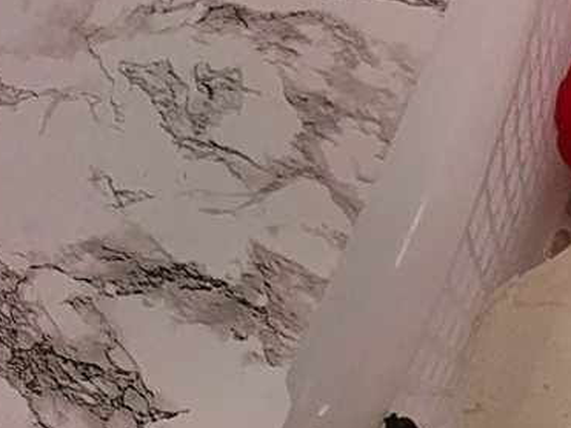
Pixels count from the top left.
Say the depth of point column 287, row 299. [centimeters] Round it. Return JSON.
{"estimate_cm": 20}
How much distance lies between point column 57, row 73 and point column 293, row 256, point to point (centimeters)? Round it. Return JSON.
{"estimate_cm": 16}
Find the depth of point column 293, row 256. [centimeters] Round it. Return JSON.
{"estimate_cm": 20}
